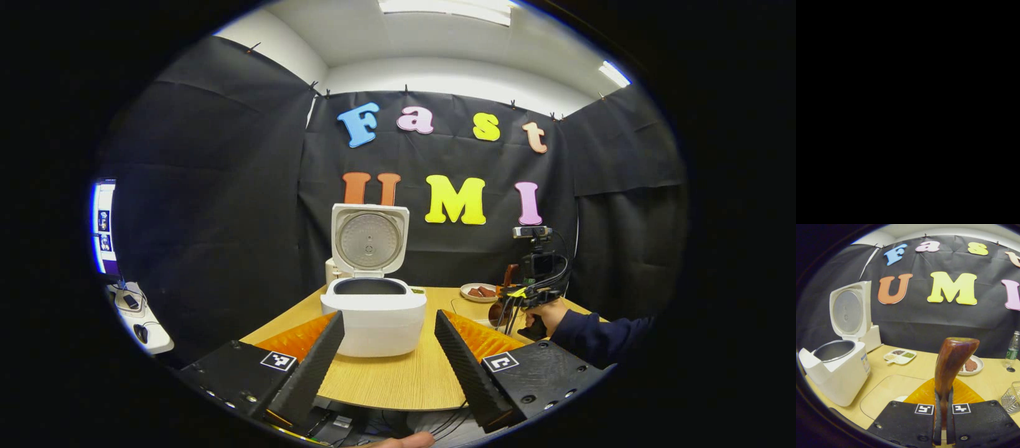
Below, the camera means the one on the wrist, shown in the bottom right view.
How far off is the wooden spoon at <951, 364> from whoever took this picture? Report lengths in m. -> Roughly 0.072 m.
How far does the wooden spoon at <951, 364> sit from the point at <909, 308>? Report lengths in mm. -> Looks like 707 mm.
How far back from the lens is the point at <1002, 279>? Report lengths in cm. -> Around 37.2 cm.
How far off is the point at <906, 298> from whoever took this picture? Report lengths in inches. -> 28.3 in or so.
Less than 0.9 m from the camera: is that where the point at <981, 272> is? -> yes
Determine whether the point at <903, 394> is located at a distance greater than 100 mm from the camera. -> yes
